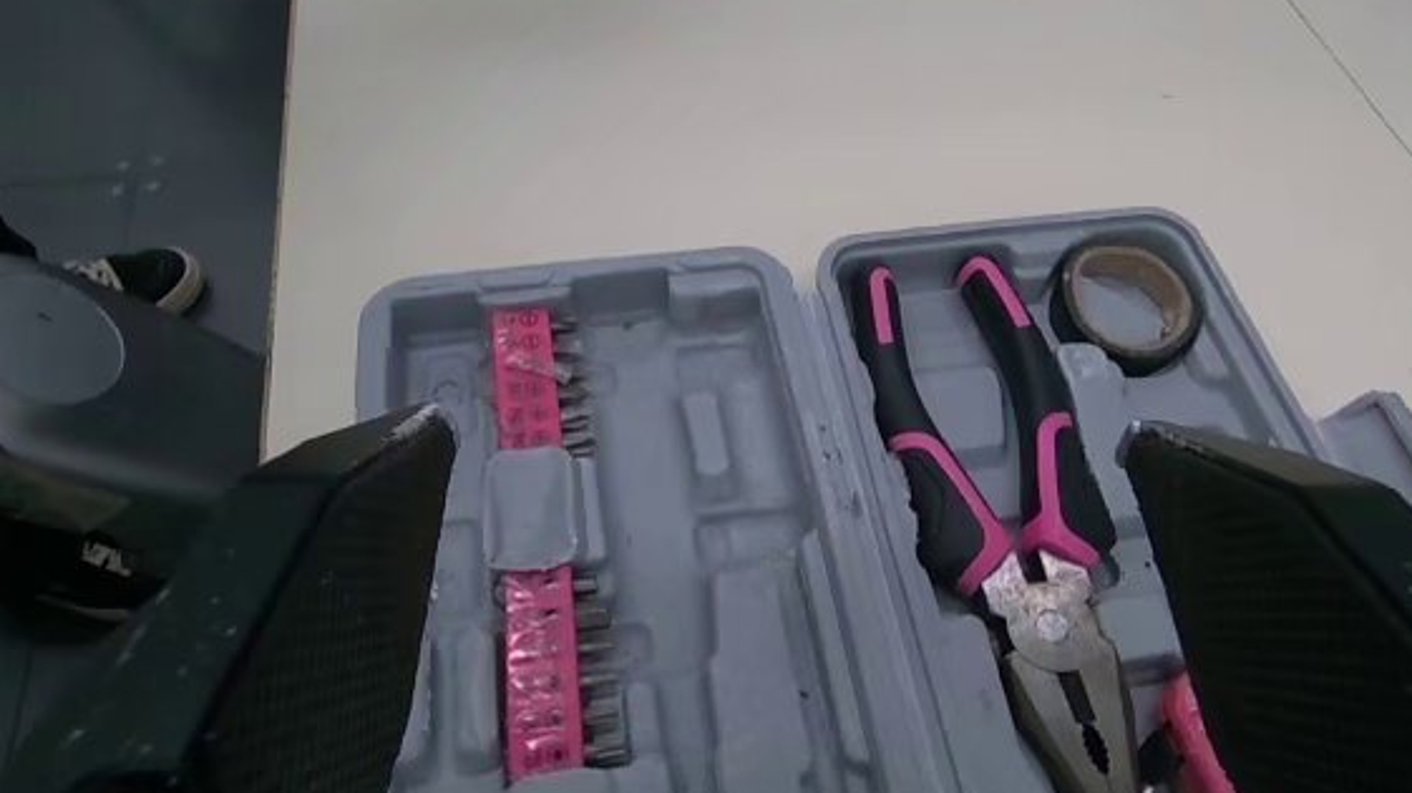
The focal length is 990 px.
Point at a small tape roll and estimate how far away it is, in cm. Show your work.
Pixel: (1131, 265)
Edge pixels: (1056, 269), (1192, 340)
Apparent size = √((1192 − 1056)² + (340 − 269)²) = 153 px
Actual size ≈ 4.2 cm
Distance from the camera = focal length × actual size / apparent size = 990 × 4.2 / 153 = 27.2 cm
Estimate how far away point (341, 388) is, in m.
0.276
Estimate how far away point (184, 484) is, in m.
0.380
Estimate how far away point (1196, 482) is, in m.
0.089
